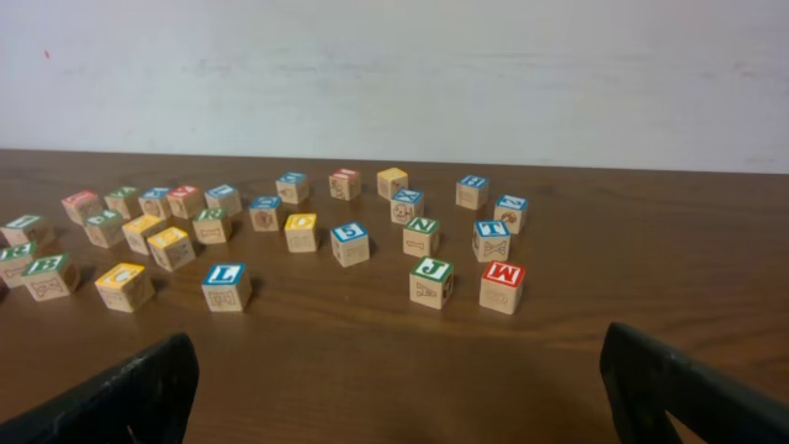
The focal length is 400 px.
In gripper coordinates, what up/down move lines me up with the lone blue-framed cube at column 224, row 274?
Down 4.6 inches
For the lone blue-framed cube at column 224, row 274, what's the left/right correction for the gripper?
Left 5.8 inches
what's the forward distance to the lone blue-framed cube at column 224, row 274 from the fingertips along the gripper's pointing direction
About 8.9 inches
